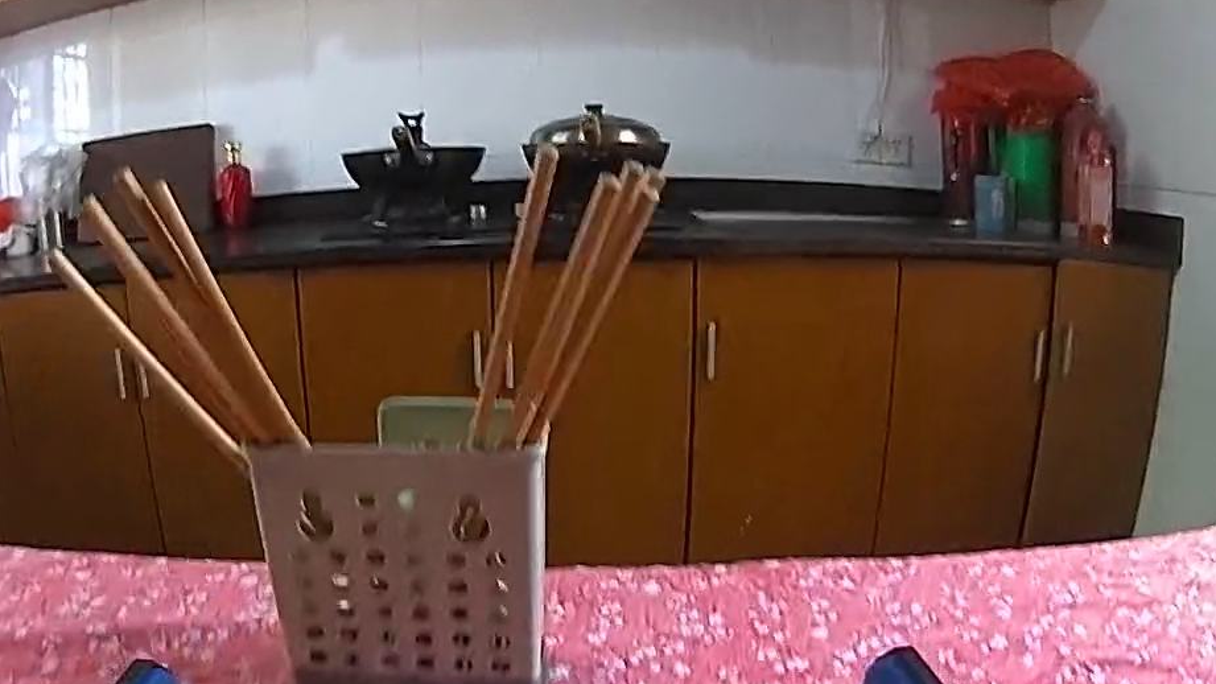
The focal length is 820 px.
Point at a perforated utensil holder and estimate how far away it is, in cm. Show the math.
Location: (405, 561)
Edges: (272, 580), (542, 582)
Size in the image = √((542 − 272)² + (582 − 580)²) = 270 px
True size ≈ 12.8 cm
Depth = focal length × true size ÷ size in the image = 820 × 12.8 ÷ 270 = 38.9 cm
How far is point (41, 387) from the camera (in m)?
1.61
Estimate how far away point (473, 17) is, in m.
1.89
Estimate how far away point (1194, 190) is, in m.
1.32
